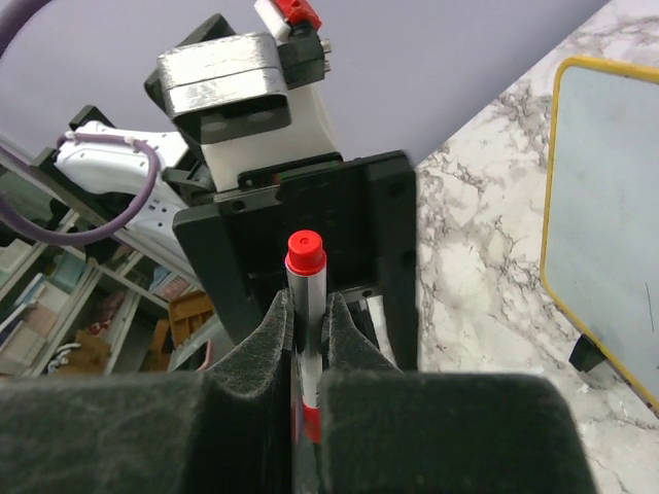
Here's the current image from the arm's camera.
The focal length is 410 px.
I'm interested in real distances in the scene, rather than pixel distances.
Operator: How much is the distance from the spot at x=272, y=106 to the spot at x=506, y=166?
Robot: The direct distance between the spot at x=272, y=106 and the spot at x=506, y=166 works out to 19.4 inches.
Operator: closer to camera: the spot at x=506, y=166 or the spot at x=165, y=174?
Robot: From the camera's viewpoint, the closer of the spot at x=506, y=166 and the spot at x=165, y=174 is the spot at x=165, y=174.
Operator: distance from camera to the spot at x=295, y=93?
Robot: In this image, the depth of the spot at x=295, y=93 is roughly 6.4 inches.
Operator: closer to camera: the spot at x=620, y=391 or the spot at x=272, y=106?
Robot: Comparing the spot at x=620, y=391 and the spot at x=272, y=106, the smaller distance from the camera belongs to the spot at x=272, y=106.
